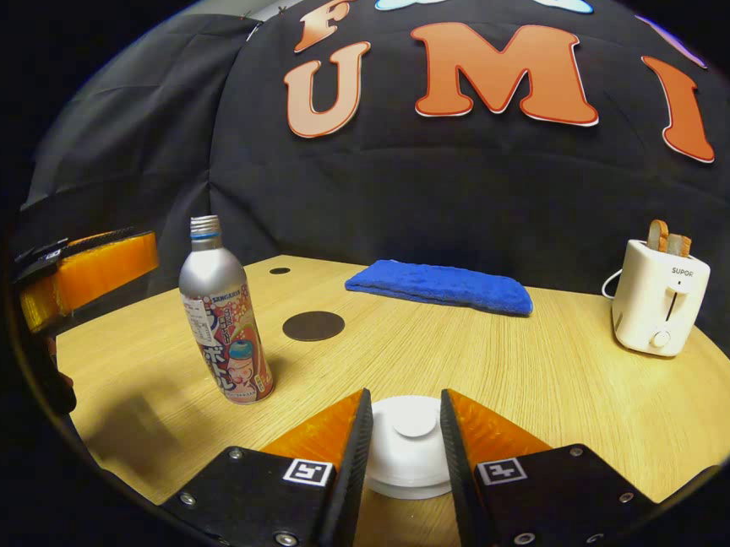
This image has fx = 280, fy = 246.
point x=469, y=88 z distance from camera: 413mm
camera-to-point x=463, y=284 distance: 523mm
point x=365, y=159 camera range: 618mm
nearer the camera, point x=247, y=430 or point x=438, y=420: point x=438, y=420
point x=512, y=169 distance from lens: 444mm
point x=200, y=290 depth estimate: 190mm
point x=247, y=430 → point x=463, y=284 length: 474mm
